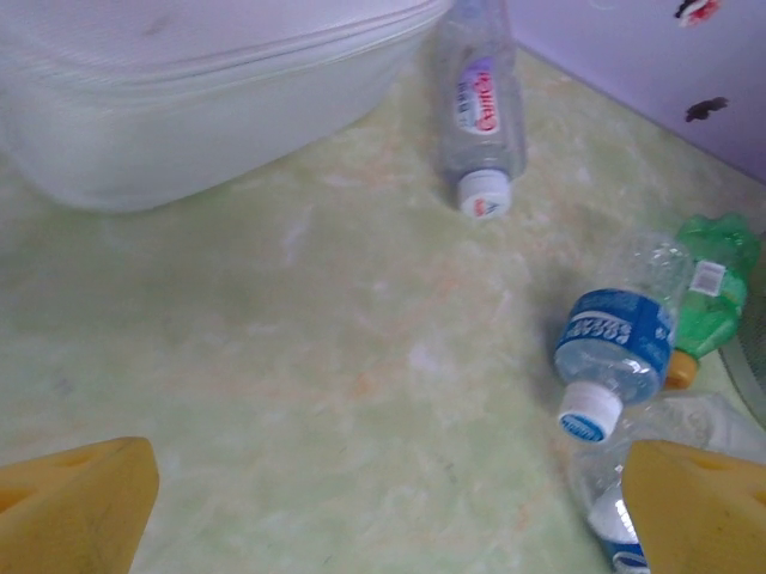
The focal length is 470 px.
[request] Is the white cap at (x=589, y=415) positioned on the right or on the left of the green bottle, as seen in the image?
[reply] Left.
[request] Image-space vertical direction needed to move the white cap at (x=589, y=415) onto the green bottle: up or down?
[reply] Up.
